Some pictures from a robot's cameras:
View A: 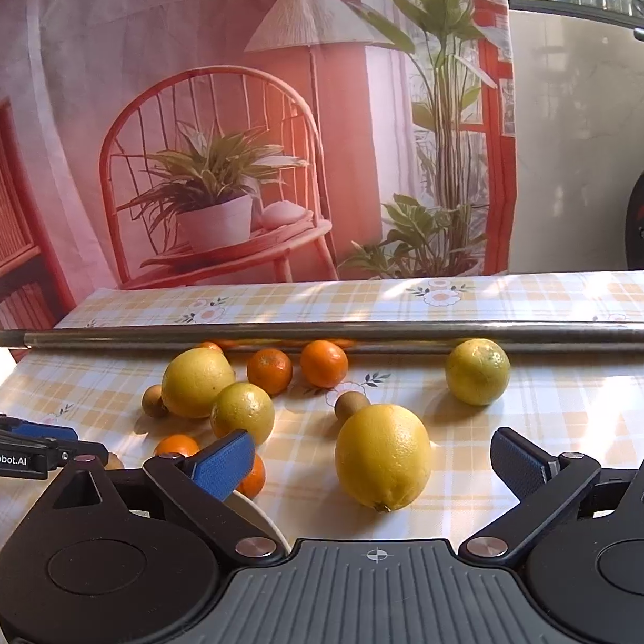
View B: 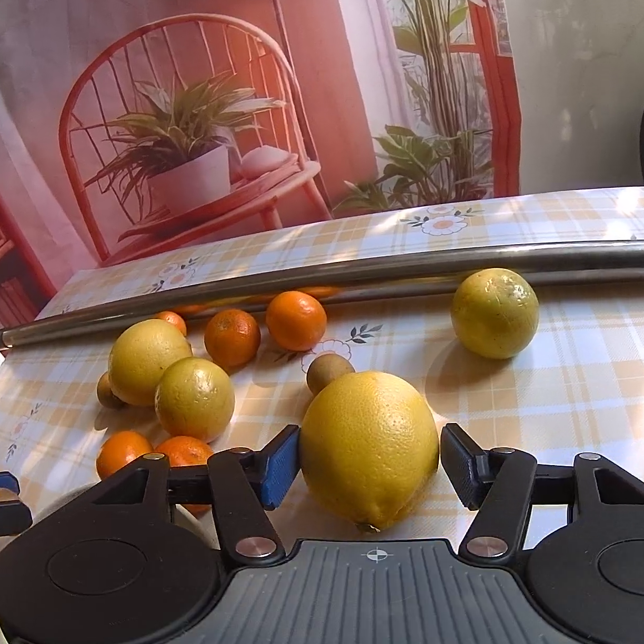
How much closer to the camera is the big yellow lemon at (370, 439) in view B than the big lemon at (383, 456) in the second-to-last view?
76mm.
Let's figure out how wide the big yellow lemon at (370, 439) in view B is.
Roughly 47mm.
